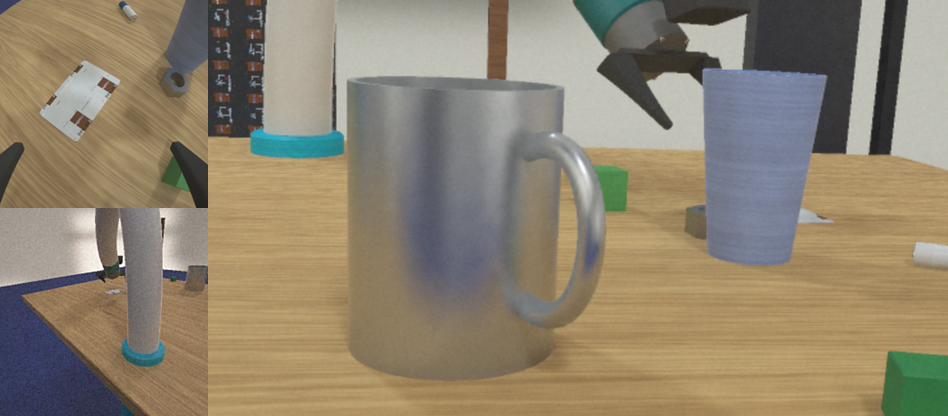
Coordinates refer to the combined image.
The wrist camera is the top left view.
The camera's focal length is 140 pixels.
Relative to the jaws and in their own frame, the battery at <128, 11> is 5.3 cm right, 11.1 cm up and 18.9 cm forward.
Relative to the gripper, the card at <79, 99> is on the left.
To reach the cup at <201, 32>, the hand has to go right.
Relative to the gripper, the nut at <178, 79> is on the right.
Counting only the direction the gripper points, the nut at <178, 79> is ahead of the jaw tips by 9.8 cm.
